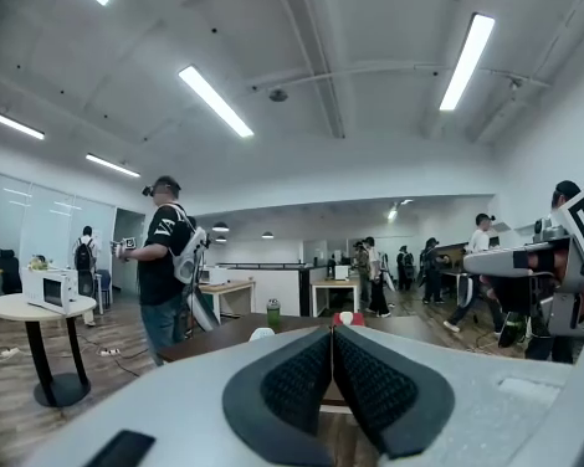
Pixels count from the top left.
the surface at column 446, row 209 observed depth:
165.4 inches
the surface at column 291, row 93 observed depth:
103.0 inches
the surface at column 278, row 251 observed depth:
254.0 inches
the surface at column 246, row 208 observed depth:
154.3 inches
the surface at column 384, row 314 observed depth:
131.2 inches
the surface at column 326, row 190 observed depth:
130.1 inches
